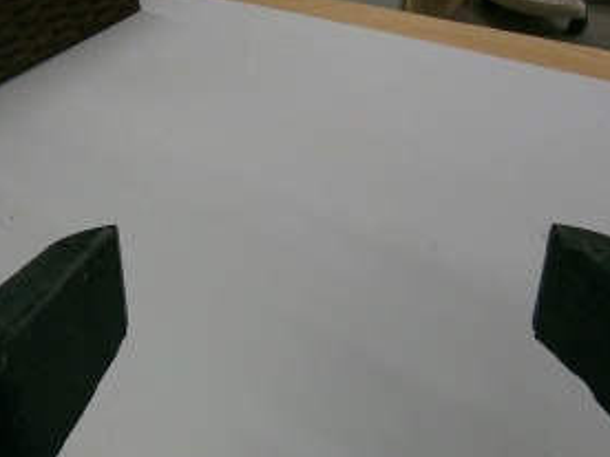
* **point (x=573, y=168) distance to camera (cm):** 30.1
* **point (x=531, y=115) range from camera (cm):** 34.1
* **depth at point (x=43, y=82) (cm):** 41.5
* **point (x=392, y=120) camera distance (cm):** 34.6
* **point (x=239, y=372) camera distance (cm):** 21.9
